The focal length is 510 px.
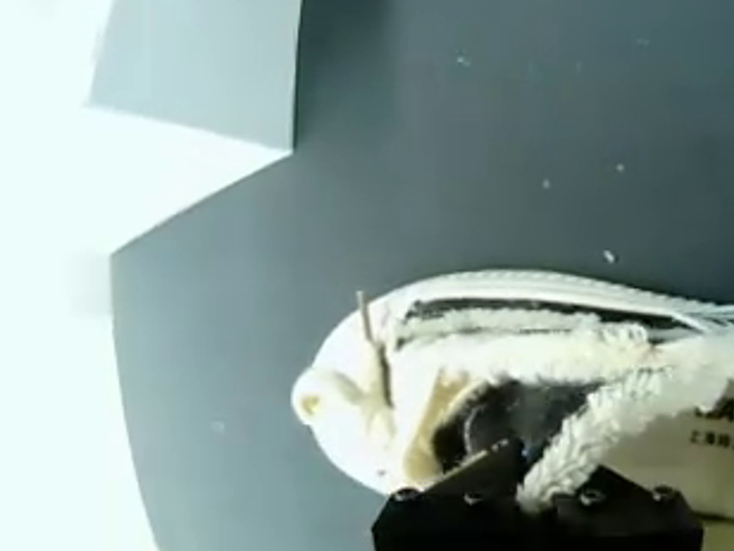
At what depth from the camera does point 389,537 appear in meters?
0.08

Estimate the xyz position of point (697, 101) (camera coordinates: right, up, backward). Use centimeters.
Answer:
(12.4, 7.0, -15.7)

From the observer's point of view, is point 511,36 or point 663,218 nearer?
point 663,218

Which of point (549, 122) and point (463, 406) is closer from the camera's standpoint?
point (463, 406)

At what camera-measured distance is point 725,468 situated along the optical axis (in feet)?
0.39

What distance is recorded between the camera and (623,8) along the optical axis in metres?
0.18

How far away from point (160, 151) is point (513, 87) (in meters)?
0.21

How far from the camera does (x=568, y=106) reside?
0.20m

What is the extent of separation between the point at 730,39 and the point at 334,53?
0.23 metres

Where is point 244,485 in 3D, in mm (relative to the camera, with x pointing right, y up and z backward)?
(-104, -157, -361)

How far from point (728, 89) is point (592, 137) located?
2.40 inches

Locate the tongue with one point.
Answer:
(594, 425)

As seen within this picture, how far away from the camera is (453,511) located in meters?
0.08

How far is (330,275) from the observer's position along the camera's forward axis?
28.9 cm

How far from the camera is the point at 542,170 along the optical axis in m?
0.20

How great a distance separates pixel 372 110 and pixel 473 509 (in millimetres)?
232

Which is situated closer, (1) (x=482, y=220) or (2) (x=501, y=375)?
(2) (x=501, y=375)

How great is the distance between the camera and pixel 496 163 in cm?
21.8
